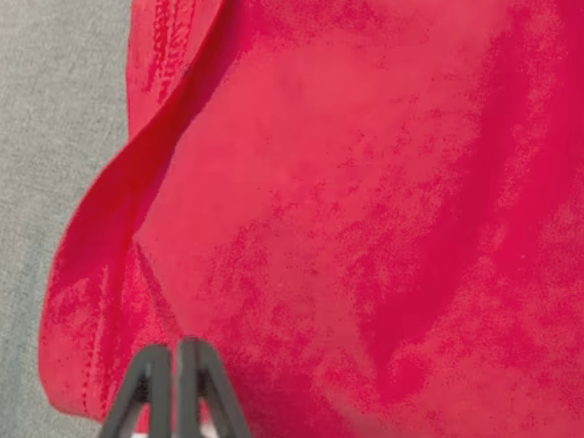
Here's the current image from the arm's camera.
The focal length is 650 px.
In this image, is the garment at <444, 174> over 20 cm away from the camera? Yes or no?
Answer:
No.
Q: distance between the garment at <444, 174> and the spot at pixel <183, 220>, in cm?
Answer:
4.3 cm.
Distance from camera: which is greater, the spot at pixel <367, 405> or the spot at pixel <183, 220>?
Answer:
The spot at pixel <183, 220>.
What is the distance between the camera and the spot at pixel <431, 80>, in cm?
Answer:
10.9 cm.
What's the range from the camera to the spot at pixel <340, 94>, in cm?
Answer:
11.7 cm.
Tell me the distance between the camera and the spot at pixel <419, 184>. In cm, please.
Answer:
10.2 cm.
